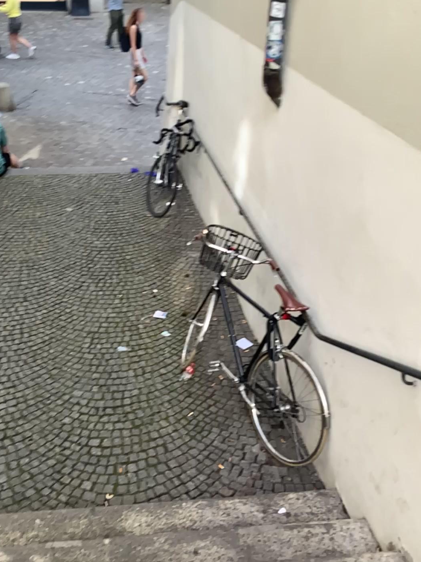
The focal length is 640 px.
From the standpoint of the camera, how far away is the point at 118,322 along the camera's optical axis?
195 inches

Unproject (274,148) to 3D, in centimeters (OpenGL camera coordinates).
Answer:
(44, 91, -438)

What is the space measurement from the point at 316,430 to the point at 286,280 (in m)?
1.09

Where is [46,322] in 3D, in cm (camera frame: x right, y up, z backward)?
(-128, -32, -492)

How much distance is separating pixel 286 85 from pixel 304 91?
369mm

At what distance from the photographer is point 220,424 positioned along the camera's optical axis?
402 cm

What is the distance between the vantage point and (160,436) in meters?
3.89

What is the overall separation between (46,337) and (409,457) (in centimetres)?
297

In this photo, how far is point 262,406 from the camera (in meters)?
4.22

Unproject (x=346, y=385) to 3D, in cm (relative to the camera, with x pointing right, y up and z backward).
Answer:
(70, -54, -327)

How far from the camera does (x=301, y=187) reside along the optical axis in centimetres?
388

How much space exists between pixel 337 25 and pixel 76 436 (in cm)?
273

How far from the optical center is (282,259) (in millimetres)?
4328

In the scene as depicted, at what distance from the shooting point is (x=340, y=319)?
3.33m

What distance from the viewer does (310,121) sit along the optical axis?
365 cm

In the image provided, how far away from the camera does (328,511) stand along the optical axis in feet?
10.2

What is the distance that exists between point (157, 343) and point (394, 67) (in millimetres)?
2756
